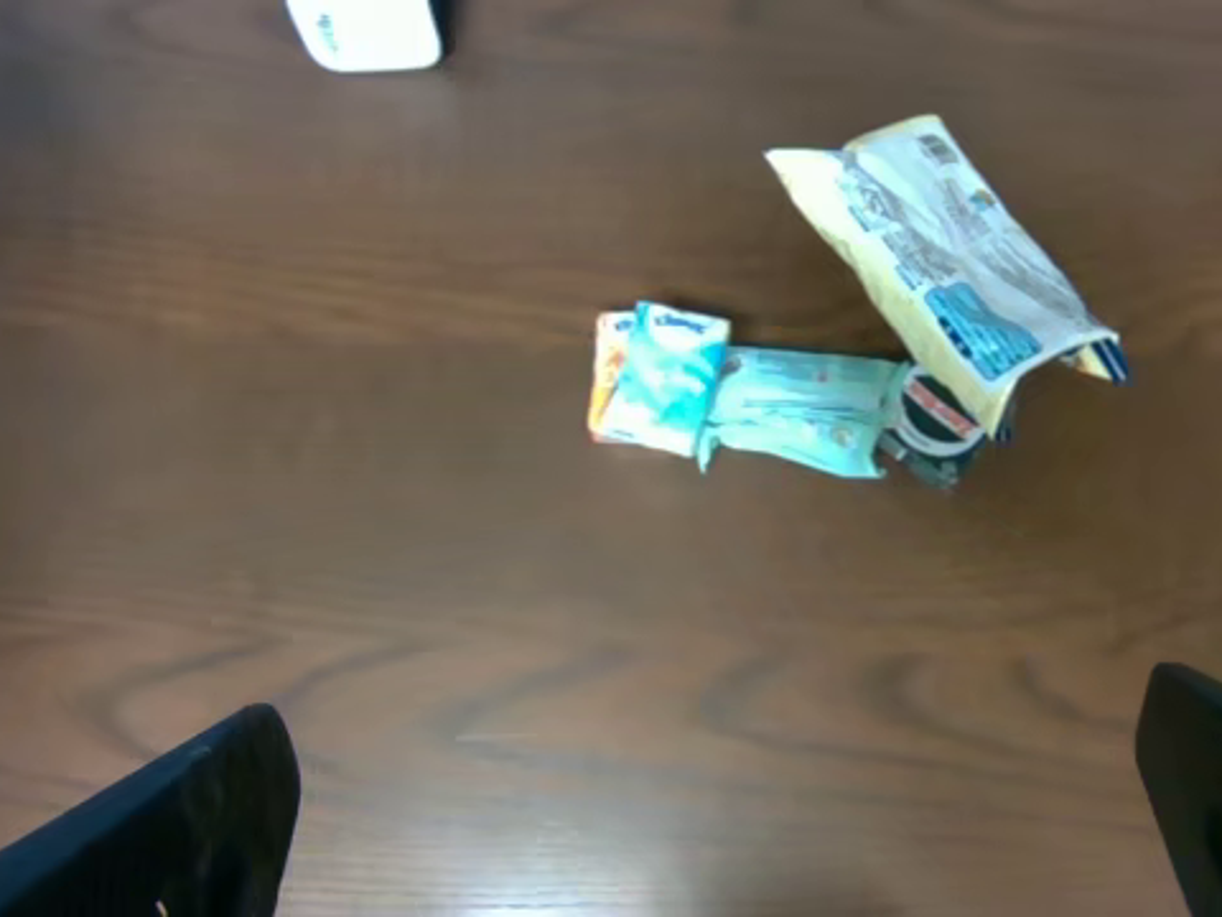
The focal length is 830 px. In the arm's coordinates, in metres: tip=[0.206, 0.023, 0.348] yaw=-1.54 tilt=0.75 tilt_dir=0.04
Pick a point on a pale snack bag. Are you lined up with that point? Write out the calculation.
Pale snack bag: at (981, 304)
Where the gripper would land if lowered straight down: (700, 739)
Error right in the image ~ 0.149 m
Error up in the image ~ 0.222 m
Image right, in the arm's axes = (cos(yaw), sin(yaw)) = (cos(-1.54), sin(-1.54)) = (0.031, -1.000)
Image up, in the arm's axes = (-sin(yaw), cos(yaw)) = (1.000, 0.031)
Move = error right * image right + error up * image up = 0.149 * (0.031, -1.000) + 0.222 * (1.000, 0.031) = (0.227, -0.142) m
Target = tip + move = (0.206, 0.023) + (0.227, -0.142) = (0.433, -0.119) m
Length of the move = sqrt(0.227**2 + (-0.142)**2) = 0.268 m
Lined up (within 0.02 m)? 0.268 >= 0.02, so no
